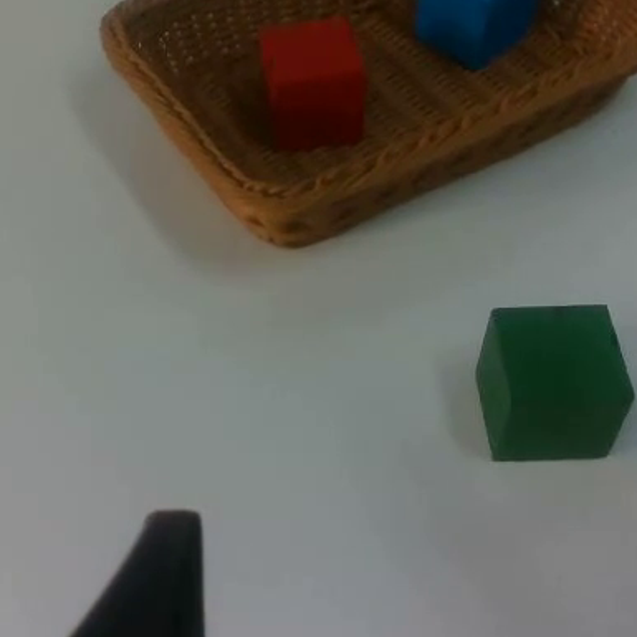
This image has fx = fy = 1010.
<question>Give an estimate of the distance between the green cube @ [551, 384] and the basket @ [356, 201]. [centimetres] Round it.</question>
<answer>About 14 cm</answer>
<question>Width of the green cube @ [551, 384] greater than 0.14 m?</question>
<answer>No</answer>
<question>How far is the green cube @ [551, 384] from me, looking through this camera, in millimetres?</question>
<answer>About 419 mm</answer>
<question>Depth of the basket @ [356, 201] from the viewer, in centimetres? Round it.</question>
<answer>About 51 cm</answer>
